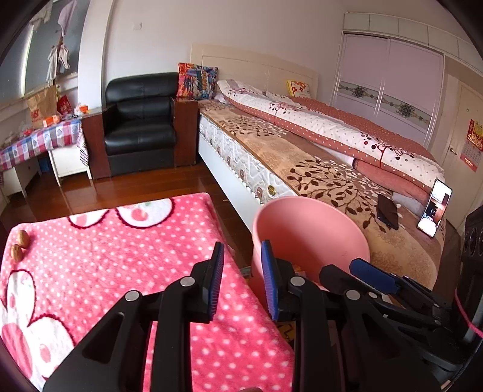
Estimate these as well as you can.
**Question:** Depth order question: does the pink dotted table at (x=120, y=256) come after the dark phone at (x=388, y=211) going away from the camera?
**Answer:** No.

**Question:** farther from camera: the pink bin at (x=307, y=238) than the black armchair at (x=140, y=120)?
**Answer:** No.

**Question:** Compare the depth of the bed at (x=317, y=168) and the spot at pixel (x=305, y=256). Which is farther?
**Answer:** The bed at (x=317, y=168).

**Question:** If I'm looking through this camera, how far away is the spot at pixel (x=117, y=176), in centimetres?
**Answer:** Around 125.7 cm.

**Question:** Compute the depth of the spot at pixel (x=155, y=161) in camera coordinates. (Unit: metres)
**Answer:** Around 1.324 m.

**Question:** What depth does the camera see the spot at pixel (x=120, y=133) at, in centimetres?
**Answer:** Around 110.0 cm.

